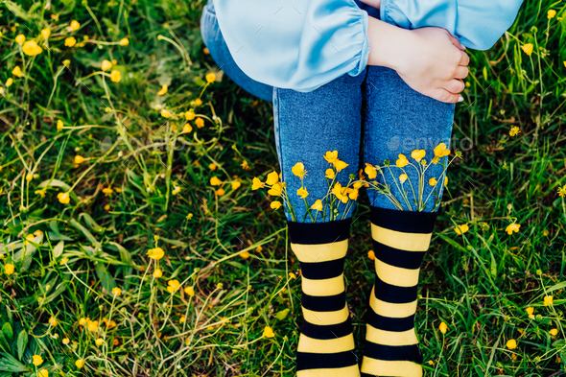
<question>How far off is the shirt cuff @ (365, 48) from whoever took this picture in cm? No need to be exact. Digits only.</question>
<answer>65</answer>
<question>Roughly how far is the sock cuff @ (403, 220) from the shirt cuff @ (365, 48) in the actual scene in cm? No need to be exact. Digits only.</question>
<answer>27</answer>
<question>distance camera point (25, 194)
Give it in cm. No need to be exact. Digits only.</question>
<answer>91</answer>
<question>Could you tell me how far apart point (239, 23) and point (25, 194) really are in cm? No need to be exact. Digits only.</question>
<answer>58</answer>
<question>Tell me the distance between the camera and the sock cuff @ (403, 220). Give it in cm. No need to be exact. Digits only.</question>
<answer>72</answer>
<question>Does point (239, 23) appear deeper in the image than point (476, 58)?</question>
<answer>nope</answer>
<question>Next, the distance between point (476, 58) and point (264, 130). Give it in cm. No need to be exact. Digits only.</question>
<answer>44</answer>
